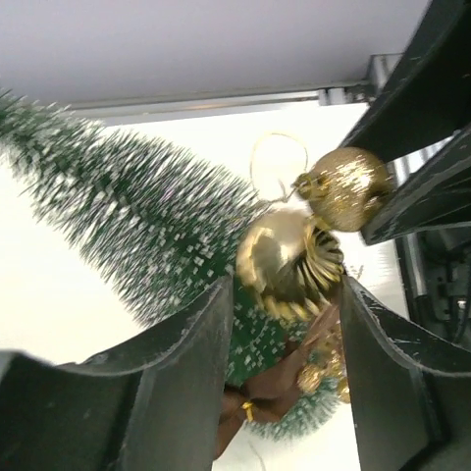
fingertips to the ribbed gold ball at 286,257 under 1 centimetre?
nope

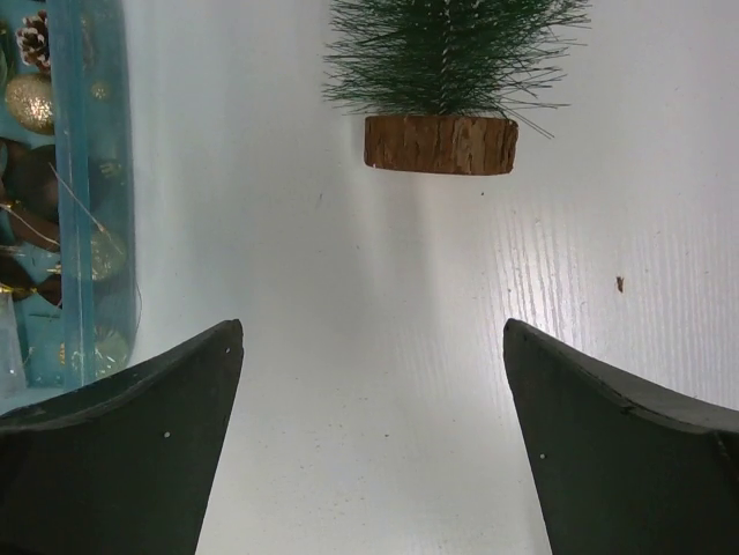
fingertips to the gold ball at 29,103 under 68 centimetres?
yep

